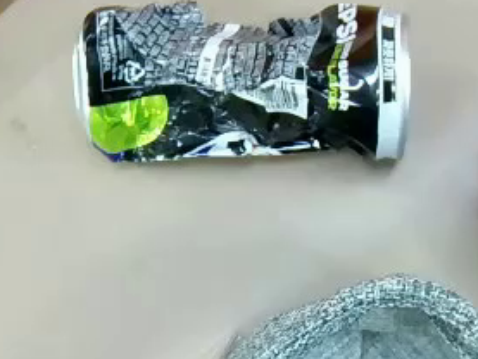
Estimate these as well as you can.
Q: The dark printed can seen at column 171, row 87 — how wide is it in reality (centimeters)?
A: approx. 5.0 centimeters
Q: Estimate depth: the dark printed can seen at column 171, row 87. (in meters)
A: approx. 0.232 meters
